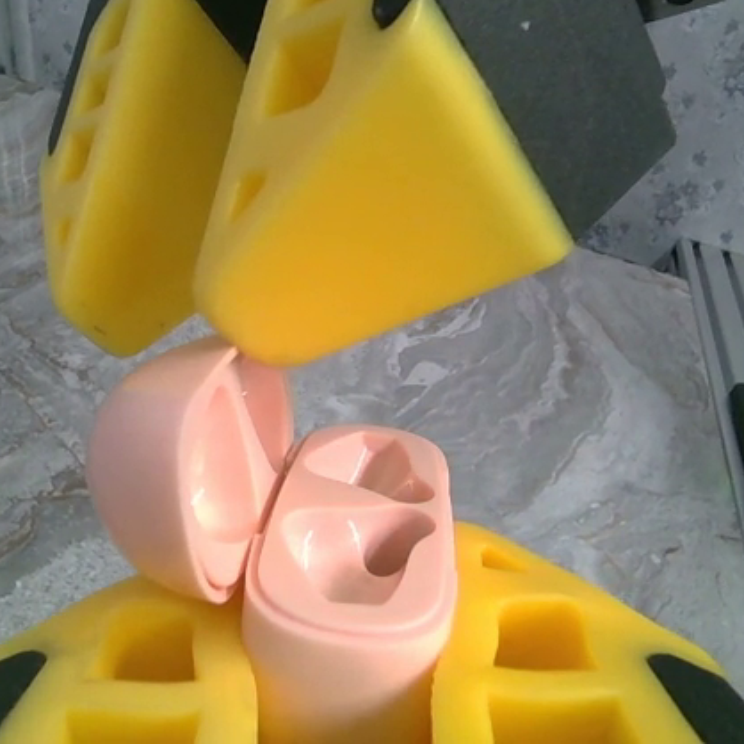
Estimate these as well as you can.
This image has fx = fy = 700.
(1) I'm about to grab the lid at 193,436. How wide is it, in mm?
Solution: 20 millimetres
(2) Depth estimate for the lid at 193,436, please.
1. 32 millimetres
2. 63 millimetres
Solution: 2.
